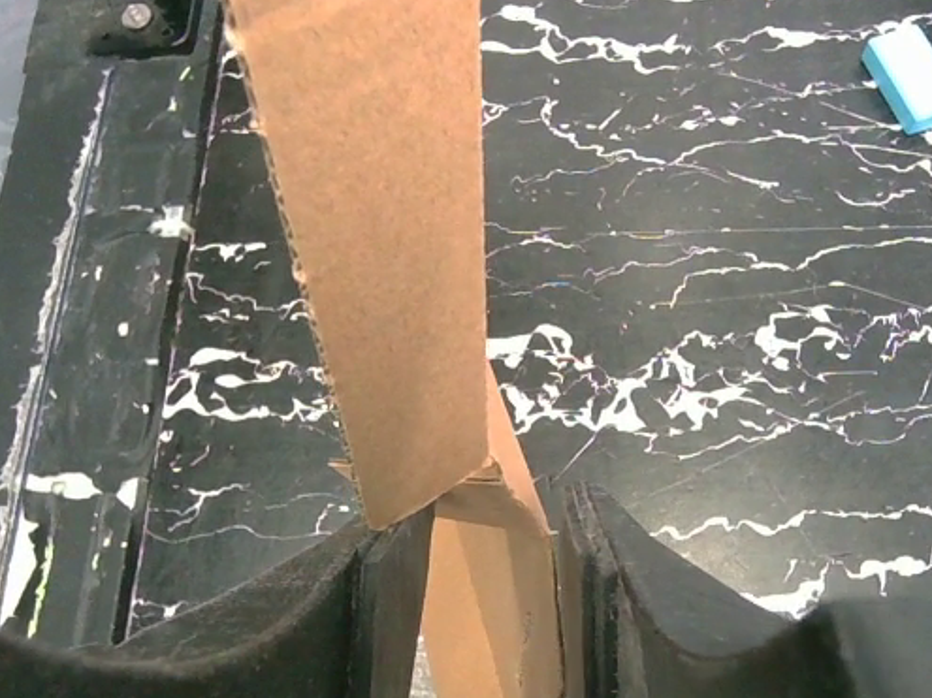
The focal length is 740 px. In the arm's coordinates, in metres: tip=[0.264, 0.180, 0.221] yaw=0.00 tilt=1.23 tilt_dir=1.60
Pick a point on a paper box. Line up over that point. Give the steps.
Paper box: pixel (358, 46)
Where the gripper would land: (488, 498)
Offset right in the picture: about 0.000 m
Offset up in the picture: about 0.017 m
Picture right, in the arm's axes = (cos(yaw), sin(yaw)) = (cos(0.00), sin(0.00)) = (1.000, 0.000)
Picture up, in the arm's axes = (-sin(yaw), cos(yaw)) = (0.000, 1.000)
Move = offset right * picture right + offset up * picture up = 0.000 * (1.000, 0.000) + 0.017 * (0.000, 1.000) = (0.000, 0.017) m
New position = tip + move = (0.264, 0.180) + (0.000, 0.017) = (0.264, 0.197) m
Distance to move = sqrt(0.000^2 + 0.017^2) = 0.017 m
Lined up before the move (within 0.02 m)? 0.017 < 0.02, so yes
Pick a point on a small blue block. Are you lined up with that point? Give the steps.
Small blue block: pixel (927, 98)
Where the gripper would land: (488, 498)
Offset right in the picture: about 0.210 m
Offset up in the picture: about 0.253 m
Picture right, in the arm's axes = (cos(yaw), sin(yaw)) = (cos(0.00), sin(0.00)) = (1.000, 0.000)
Picture up, in the arm's axes = (-sin(yaw), cos(yaw)) = (0.000, 1.000)
Move = offset right * picture right + offset up * picture up = 0.210 * (1.000, 0.000) + 0.253 * (0.000, 1.000) = (0.210, 0.253) m
New position = tip + move = (0.264, 0.180) + (0.210, 0.253) = (0.474, 0.433) m
Distance to move = sqrt(0.210^2 + 0.253^2) = 0.329 m
Lined up (within 0.02 m)? 0.329 >= 0.02, so no
